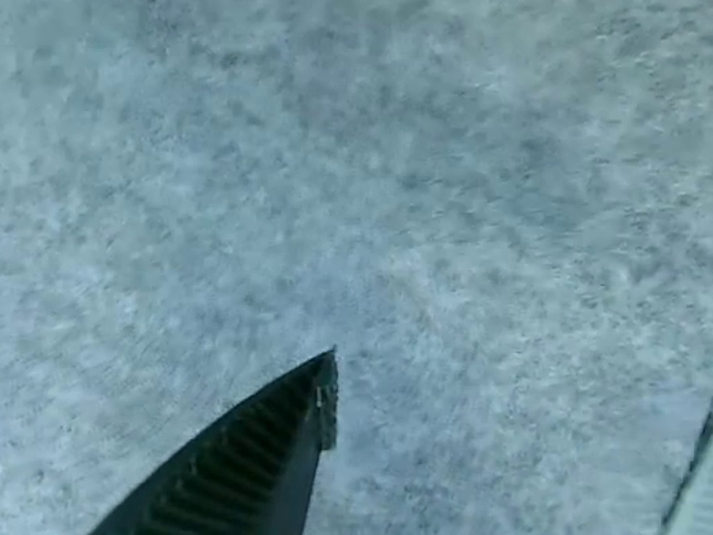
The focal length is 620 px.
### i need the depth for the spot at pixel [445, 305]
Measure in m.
0.161 meters

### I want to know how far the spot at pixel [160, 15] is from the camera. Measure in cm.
16.9 centimeters

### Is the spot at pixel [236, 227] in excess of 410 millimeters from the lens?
nope

